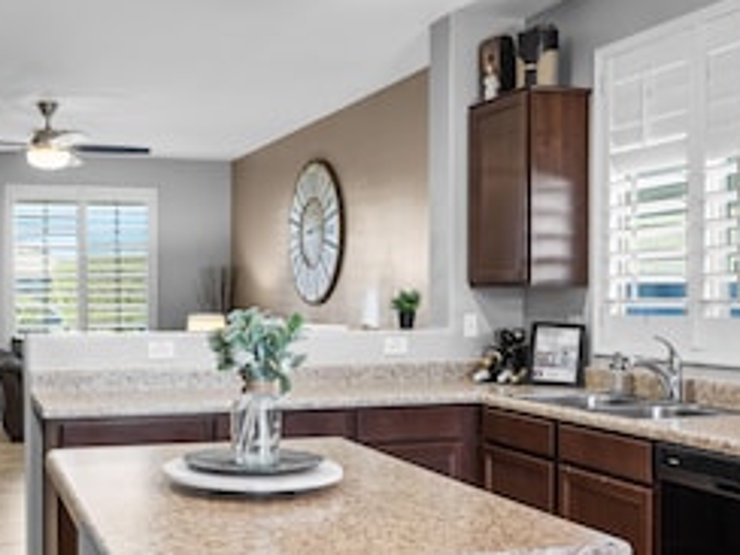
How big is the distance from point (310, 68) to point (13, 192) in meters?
4.23

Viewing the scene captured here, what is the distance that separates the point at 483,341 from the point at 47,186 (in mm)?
5722

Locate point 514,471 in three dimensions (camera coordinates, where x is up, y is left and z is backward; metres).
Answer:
(-0.79, -0.57, -4.11)

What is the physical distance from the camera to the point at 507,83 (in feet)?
15.8

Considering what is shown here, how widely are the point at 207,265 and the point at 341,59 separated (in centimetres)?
445

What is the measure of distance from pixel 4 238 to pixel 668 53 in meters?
6.76

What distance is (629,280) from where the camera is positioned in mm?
4386

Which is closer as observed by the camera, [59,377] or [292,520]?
[292,520]

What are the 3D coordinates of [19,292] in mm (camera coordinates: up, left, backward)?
(-147, 3344, -9152)

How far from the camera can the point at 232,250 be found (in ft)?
33.0

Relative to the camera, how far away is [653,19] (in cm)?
431

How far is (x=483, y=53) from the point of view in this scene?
493cm

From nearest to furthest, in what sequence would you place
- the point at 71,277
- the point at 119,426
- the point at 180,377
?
the point at 119,426 → the point at 180,377 → the point at 71,277

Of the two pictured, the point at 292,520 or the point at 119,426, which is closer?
the point at 292,520

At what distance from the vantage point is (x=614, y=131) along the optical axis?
177 inches

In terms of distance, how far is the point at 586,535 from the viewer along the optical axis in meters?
1.75

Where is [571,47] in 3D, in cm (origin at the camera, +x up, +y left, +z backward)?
(106, -91, -485)

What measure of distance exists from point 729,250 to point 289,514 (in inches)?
101

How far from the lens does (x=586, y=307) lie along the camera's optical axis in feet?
15.2

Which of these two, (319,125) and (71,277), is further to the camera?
(71,277)

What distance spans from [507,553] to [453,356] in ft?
11.0

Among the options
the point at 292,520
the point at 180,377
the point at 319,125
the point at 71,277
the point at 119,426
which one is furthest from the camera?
the point at 71,277

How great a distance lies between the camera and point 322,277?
25.5 ft
